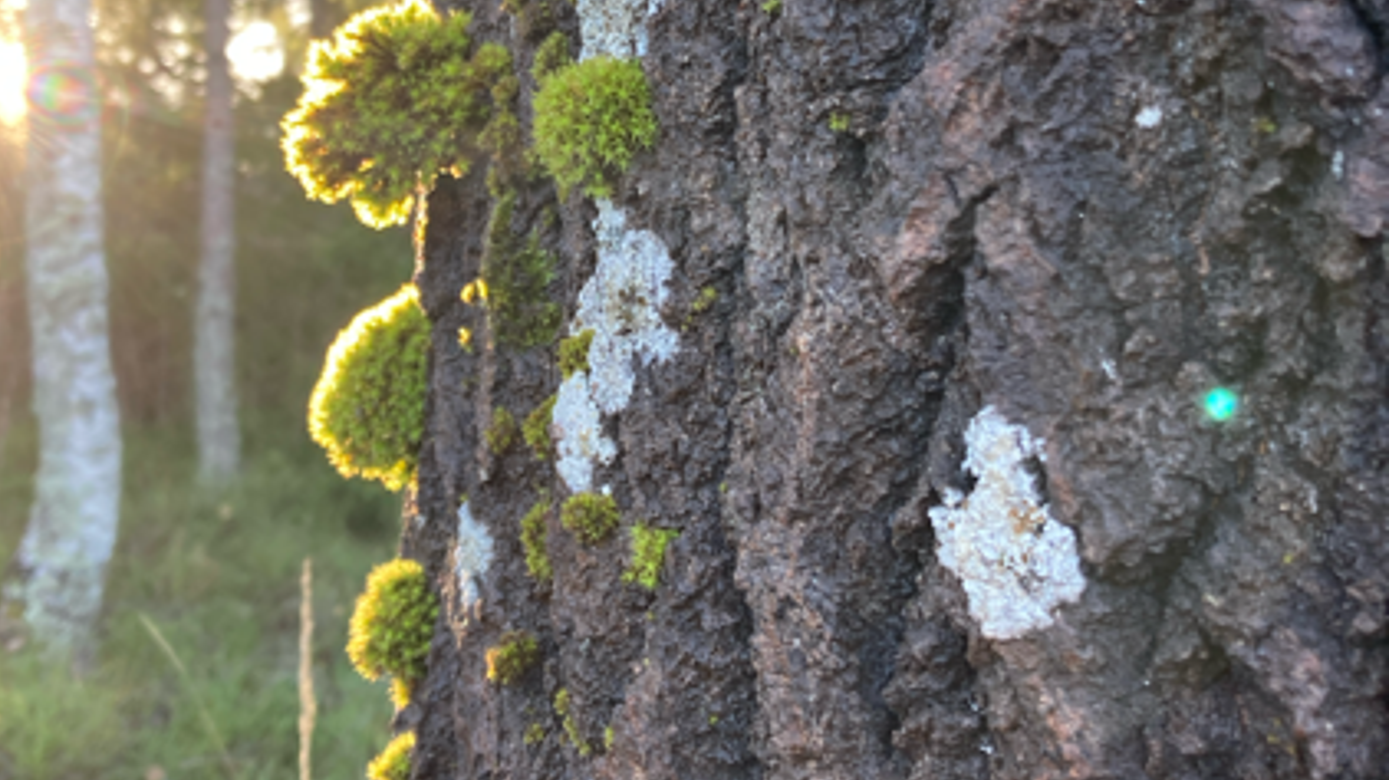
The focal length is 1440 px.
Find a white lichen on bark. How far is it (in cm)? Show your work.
Pixel: (613, 340)
Endpoints: (574, 488), (643, 228)
Apparent span = √((643 − 574)² + (488 − 228)²) = 269 px
Actual span ≈ 6.7 cm
Depth = focal length × actual span / apparent span = 1440 × 6.7 / 269 = 35.9 cm
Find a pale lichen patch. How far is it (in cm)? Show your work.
Pixel: (1005, 534)
Endpoints: (985, 409), (1025, 633)
Apparent span = √((1025 − 985)² + (633 − 409)²) = 228 px
Actual span ≈ 4.6 cm
Depth = focal length × actual span / apparent span = 1440 × 4.6 / 228 = 29.1 cm
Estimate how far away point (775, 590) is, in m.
0.32
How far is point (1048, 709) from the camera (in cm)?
28.8
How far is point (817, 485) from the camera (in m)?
0.32
